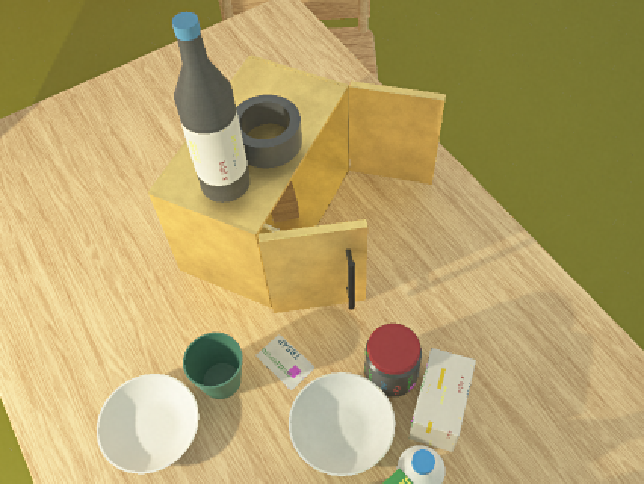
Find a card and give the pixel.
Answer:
(284,362)

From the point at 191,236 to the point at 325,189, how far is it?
314mm

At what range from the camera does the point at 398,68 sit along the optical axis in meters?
2.59

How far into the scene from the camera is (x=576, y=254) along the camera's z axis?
6.969 ft

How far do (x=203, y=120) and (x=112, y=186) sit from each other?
1.725ft

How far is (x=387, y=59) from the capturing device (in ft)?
8.59

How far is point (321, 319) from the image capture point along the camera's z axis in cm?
117.1

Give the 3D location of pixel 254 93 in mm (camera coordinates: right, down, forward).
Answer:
(-111, -246, 1154)

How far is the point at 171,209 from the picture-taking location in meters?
1.05

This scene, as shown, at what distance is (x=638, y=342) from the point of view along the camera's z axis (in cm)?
196.2

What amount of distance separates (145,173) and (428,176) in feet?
1.79

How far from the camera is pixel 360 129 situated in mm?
1233

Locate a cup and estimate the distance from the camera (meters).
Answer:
(213, 365), 1.129 meters

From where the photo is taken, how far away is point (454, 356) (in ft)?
3.42

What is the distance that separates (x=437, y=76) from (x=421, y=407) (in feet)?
5.88

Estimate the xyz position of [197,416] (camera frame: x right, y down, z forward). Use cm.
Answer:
(-18.9, 26.4, 105.4)
